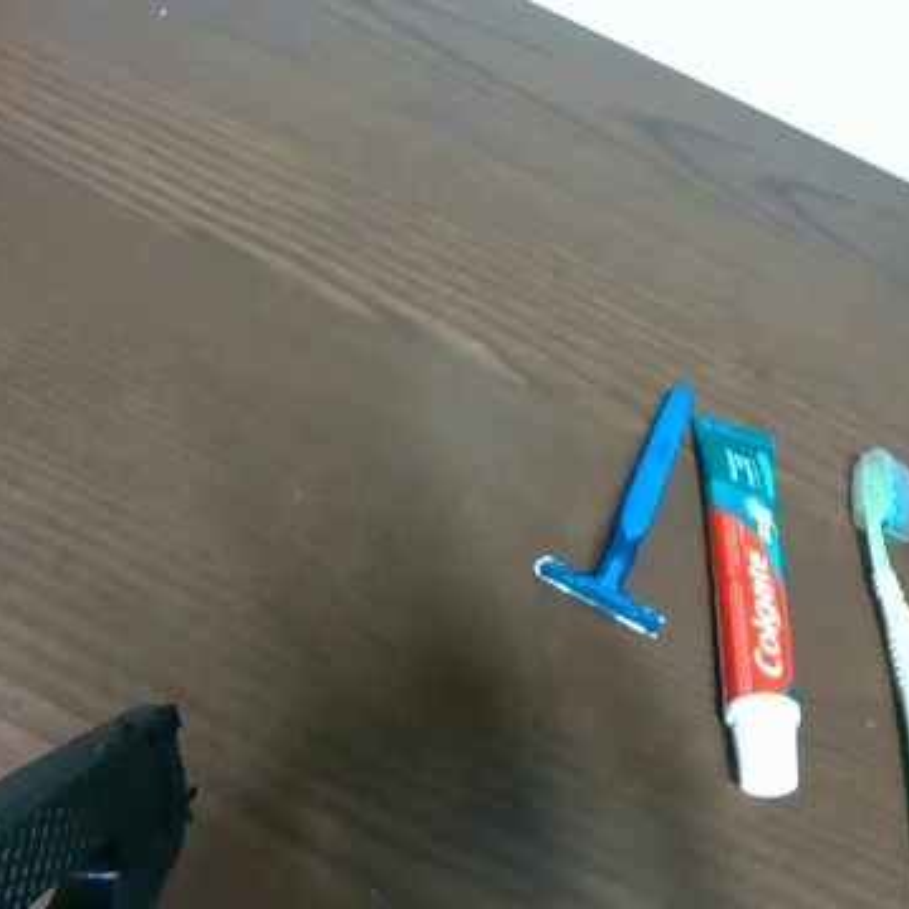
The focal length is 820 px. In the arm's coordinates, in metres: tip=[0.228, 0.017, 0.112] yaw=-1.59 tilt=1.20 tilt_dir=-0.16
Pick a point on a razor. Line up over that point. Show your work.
Razor: at (629, 513)
Where the gripper would land: below the picture
Error right in the picture ≈ 0.069 m
Error up in the picture ≈ 0.136 m
Picture right, in the arm's axes = (cos(yaw), sin(yaw)) = (cos(-1.59), sin(-1.59)) = (-0.019, -1.000)
Picture up, in the arm's axes = (-sin(yaw), cos(yaw)) = (1.000, -0.019)
Move = error right × picture right + error up × picture up = 0.069 × (-0.019, -1.000) + 0.136 × (1.000, -0.019) = (0.135, -0.072) m
New position = tip + move = (0.228, 0.017) + (0.135, -0.072) = (0.363, -0.055) m
Length of the move = √(0.135² + (-0.072)²) = 0.153 m
Lined up already (within 0.02 m)? 0.153 ≥ 0.02, so no
